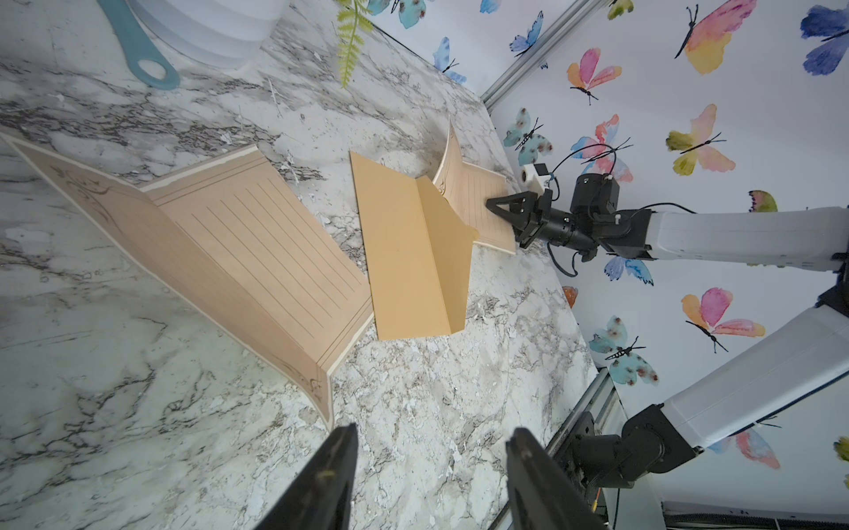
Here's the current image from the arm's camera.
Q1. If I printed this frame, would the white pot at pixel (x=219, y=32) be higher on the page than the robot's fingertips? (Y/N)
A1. Y.

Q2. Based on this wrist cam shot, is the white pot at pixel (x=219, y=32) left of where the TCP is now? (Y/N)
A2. Y.

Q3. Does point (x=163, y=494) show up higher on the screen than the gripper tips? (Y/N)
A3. N.

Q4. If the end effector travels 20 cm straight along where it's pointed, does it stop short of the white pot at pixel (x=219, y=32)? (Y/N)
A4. Y.

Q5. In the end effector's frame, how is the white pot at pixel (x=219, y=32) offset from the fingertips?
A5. Left: 17.4 cm; up: 14.2 cm; forward: 24.2 cm.

